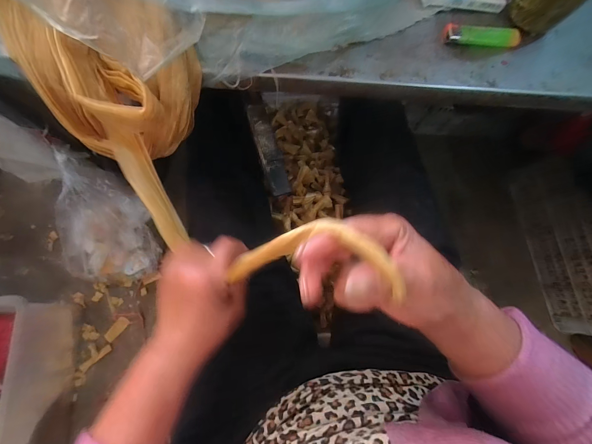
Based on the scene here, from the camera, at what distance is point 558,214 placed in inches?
28.65

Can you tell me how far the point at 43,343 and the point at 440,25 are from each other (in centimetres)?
93.8

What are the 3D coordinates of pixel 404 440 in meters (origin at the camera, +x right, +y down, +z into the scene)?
(0.081, 0.163, 0.200)

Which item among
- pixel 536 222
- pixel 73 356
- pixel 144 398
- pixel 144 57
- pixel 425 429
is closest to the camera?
pixel 425 429

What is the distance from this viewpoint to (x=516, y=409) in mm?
223

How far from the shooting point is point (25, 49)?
282 millimetres

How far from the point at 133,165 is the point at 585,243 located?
1.005 meters

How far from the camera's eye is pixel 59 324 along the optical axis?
648 mm

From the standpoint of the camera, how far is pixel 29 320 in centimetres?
55.1

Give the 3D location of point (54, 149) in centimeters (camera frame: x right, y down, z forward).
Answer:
(-48.7, -14.7, 54.4)

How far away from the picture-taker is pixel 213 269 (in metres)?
0.251

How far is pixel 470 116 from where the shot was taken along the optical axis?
78.9 centimetres

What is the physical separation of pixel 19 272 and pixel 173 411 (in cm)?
85.8

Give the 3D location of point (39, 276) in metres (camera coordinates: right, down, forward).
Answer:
(-0.737, 0.157, 0.773)

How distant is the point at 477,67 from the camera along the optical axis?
1.056 feet

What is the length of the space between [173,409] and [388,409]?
207 millimetres

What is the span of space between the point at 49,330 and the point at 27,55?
60.9 centimetres

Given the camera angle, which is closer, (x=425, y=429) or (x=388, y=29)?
(x=425, y=429)

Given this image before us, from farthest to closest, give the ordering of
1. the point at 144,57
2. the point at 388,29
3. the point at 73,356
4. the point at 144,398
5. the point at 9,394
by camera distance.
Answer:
the point at 73,356
the point at 9,394
the point at 388,29
the point at 144,57
the point at 144,398

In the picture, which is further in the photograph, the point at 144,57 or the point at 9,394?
the point at 9,394

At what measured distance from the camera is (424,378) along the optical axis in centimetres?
31.2

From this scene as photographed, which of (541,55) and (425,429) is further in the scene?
(541,55)

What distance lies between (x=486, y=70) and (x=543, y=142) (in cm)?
59.2
